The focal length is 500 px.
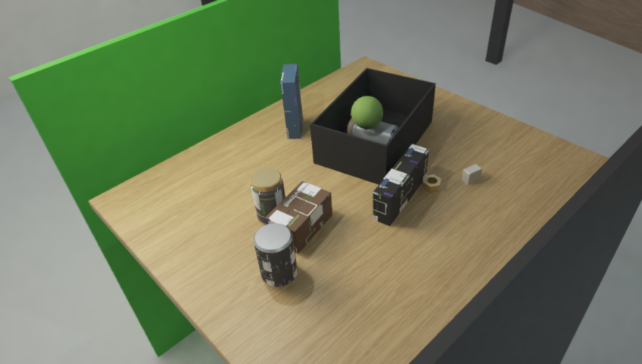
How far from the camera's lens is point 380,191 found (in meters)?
1.043

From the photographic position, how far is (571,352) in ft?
5.809

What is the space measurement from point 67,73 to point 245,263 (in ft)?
2.035

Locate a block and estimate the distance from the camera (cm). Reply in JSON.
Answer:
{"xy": [472, 174], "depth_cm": 115.0}

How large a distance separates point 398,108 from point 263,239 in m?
0.647

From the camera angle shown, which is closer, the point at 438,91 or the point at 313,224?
the point at 313,224

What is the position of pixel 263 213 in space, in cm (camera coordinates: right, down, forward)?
(-12.4, 6.8, 108.2)

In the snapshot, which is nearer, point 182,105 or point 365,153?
point 365,153

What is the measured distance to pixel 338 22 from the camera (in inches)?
66.99

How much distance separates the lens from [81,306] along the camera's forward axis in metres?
2.049

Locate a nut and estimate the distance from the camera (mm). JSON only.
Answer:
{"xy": [431, 180], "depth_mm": 1173}

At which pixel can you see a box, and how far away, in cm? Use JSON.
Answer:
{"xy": [400, 185], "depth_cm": 105.4}

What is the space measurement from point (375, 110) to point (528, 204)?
16.06 inches

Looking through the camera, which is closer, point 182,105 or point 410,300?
point 410,300

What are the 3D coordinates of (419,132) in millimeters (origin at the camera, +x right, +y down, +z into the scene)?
(253, -128, 1287)

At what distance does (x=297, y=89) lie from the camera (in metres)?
1.292

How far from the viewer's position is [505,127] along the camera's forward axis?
1.329 m

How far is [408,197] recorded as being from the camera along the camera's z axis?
1.127 metres

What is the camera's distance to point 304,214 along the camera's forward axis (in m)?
1.027

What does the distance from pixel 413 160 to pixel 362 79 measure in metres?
0.350
